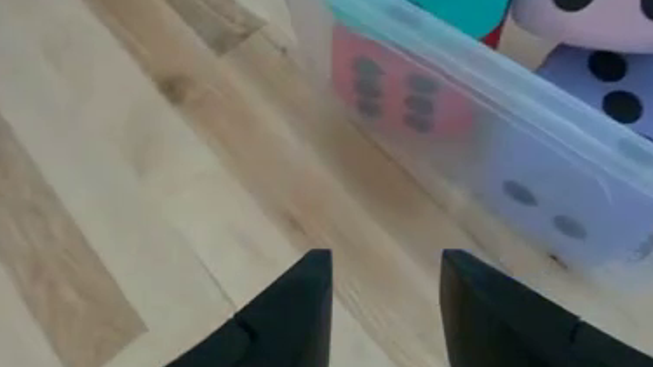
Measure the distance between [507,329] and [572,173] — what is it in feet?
0.565

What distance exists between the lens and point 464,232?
0.312m

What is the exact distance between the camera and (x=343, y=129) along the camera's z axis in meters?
0.343

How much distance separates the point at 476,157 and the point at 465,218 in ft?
0.147

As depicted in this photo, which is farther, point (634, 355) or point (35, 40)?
point (35, 40)

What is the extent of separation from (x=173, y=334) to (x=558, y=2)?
245 millimetres

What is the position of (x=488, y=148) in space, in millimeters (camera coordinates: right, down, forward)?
(76, -16, 266)

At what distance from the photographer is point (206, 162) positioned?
1.122ft

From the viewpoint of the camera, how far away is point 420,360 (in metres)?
0.289

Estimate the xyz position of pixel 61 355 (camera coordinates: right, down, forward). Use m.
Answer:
(-0.142, 0.092, 0.305)

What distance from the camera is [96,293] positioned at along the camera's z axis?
316 mm

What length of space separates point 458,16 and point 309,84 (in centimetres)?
14.2

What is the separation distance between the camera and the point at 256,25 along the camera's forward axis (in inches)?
14.89

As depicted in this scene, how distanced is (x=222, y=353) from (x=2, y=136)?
14.06 inches

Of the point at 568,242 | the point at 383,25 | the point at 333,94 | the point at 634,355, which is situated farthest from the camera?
the point at 333,94

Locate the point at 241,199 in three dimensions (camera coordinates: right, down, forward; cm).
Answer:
(-5.0, 0.9, 33.1)

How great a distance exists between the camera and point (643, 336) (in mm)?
284

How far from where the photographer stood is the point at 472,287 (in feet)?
0.283

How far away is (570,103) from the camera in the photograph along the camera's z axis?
0.172 metres

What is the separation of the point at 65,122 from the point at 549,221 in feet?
0.964

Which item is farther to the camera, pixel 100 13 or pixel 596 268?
pixel 100 13

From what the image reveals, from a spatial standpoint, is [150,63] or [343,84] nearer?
[343,84]

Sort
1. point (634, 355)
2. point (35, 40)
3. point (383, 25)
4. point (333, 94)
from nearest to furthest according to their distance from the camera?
point (634, 355), point (383, 25), point (333, 94), point (35, 40)
